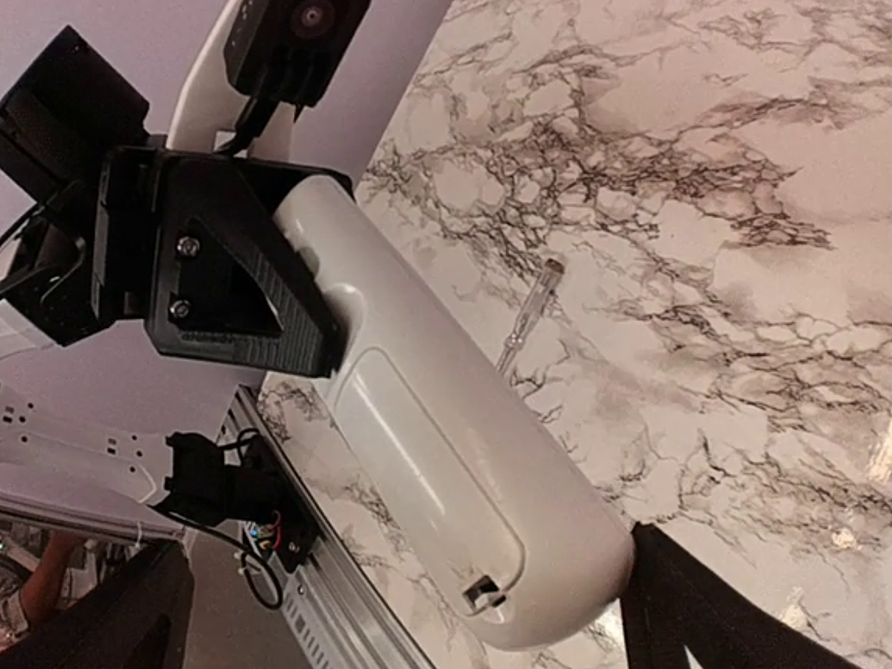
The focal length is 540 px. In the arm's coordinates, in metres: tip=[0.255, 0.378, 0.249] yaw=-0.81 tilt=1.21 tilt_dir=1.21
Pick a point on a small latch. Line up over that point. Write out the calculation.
Small latch: at (481, 598)
Spot straight below the gripper: (431, 568)
Offset right in the picture ≈ 0.013 m
Offset up in the picture ≈ -0.007 m
Picture right, in the arm's axes = (cos(yaw), sin(yaw)) = (cos(-0.81), sin(-0.81)) = (0.689, -0.724)
Picture up, in the arm's axes = (-sin(yaw), cos(yaw)) = (0.724, 0.689)
Move = offset right × picture right + offset up × picture up = 0.013 × (0.689, -0.724) + (-0.007) × (0.724, 0.689) = (0.004, -0.014) m
New position = tip + move = (0.255, 0.378) + (0.004, -0.014) = (0.259, 0.364) m
Length of the move = √(0.004² + (-0.014)²) = 0.015 m
Lined up before the move (within 0.02 m)? 0.015 < 0.02, so yes
